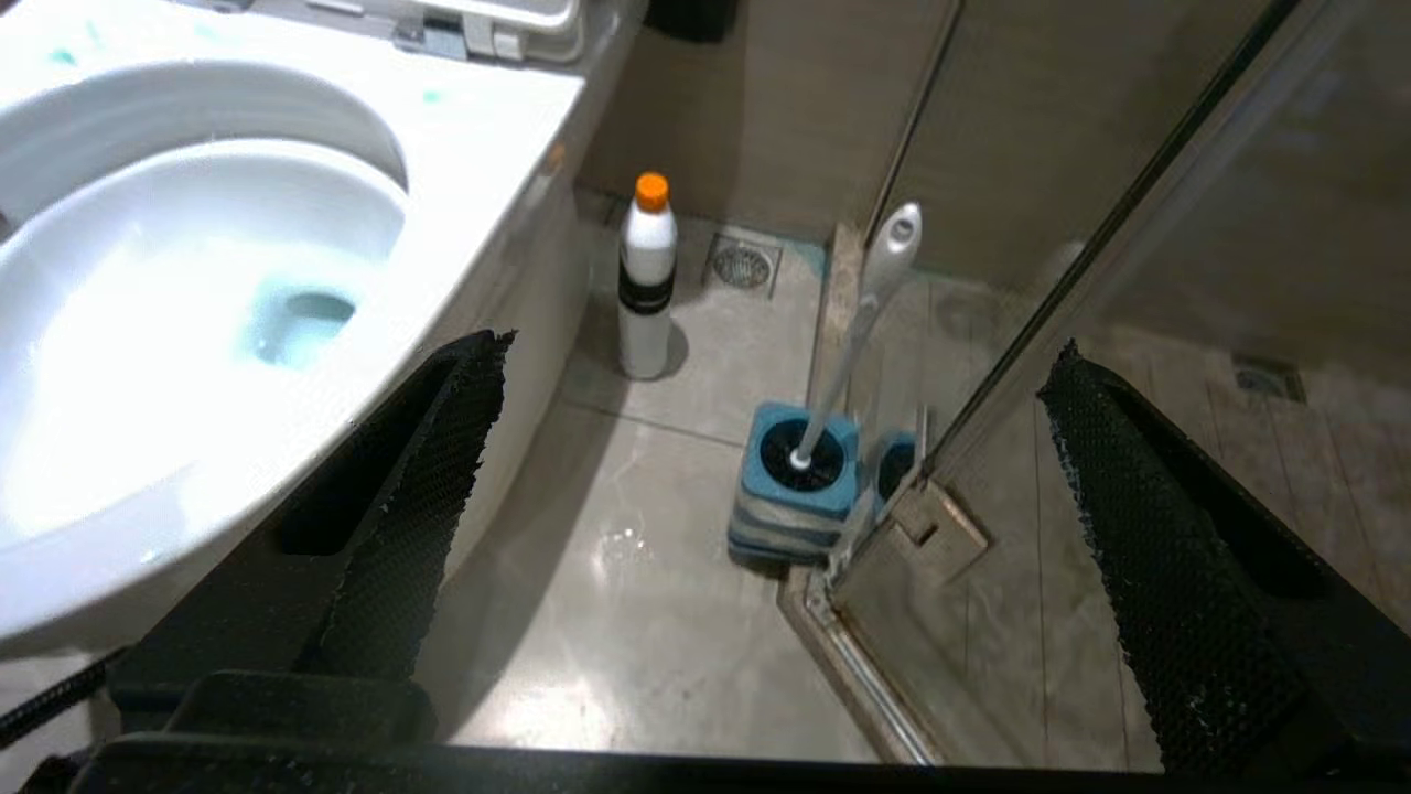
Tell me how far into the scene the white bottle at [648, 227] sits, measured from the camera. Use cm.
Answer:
Depth: 70.2 cm.
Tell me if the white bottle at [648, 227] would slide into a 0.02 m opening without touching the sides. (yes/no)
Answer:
no
